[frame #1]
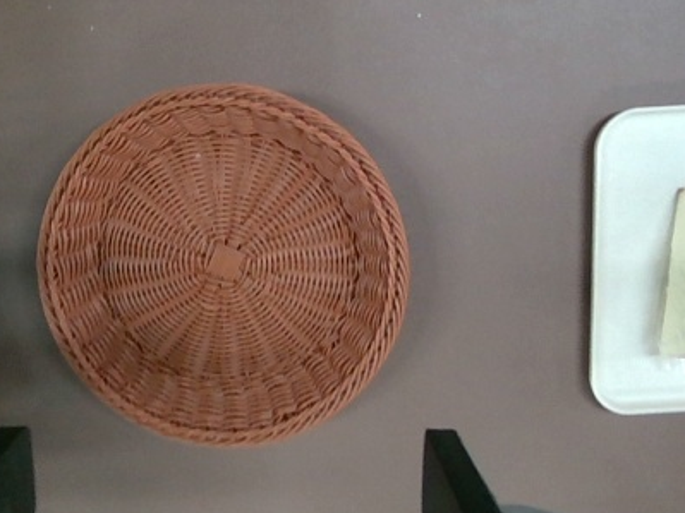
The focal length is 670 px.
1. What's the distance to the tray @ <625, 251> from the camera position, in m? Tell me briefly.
The depth is 0.586 m.
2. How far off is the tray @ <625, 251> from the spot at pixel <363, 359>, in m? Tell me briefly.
approx 0.243 m
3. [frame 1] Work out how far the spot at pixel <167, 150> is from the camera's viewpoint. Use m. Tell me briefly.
The spot at pixel <167, 150> sits about 0.531 m away.
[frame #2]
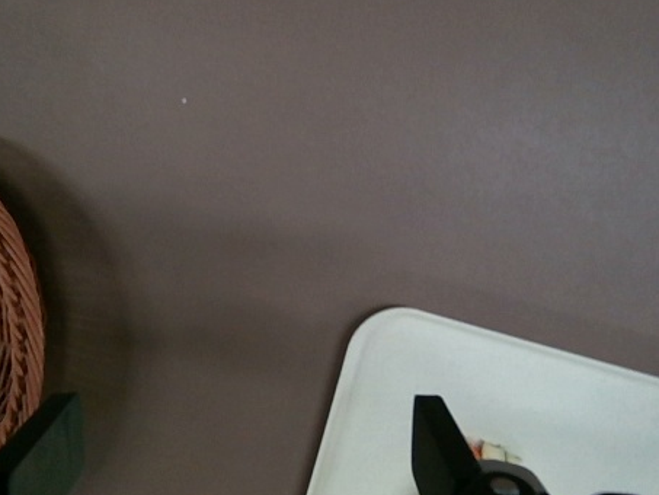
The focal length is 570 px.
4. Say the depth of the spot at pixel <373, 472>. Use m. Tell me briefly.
About 0.357 m from the camera.
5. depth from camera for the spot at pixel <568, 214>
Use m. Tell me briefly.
Estimated at 0.336 m.
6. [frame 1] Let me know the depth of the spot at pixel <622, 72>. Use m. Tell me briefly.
That's 0.555 m.
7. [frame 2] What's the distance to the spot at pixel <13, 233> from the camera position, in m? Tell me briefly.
Estimated at 0.302 m.
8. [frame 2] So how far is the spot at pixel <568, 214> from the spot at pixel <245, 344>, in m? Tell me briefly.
0.209 m
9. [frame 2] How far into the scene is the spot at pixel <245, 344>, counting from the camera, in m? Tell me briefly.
That's 0.357 m.
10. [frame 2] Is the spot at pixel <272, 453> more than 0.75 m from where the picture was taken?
no
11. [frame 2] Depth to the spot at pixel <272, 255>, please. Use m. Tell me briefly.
I'd say 0.350 m.
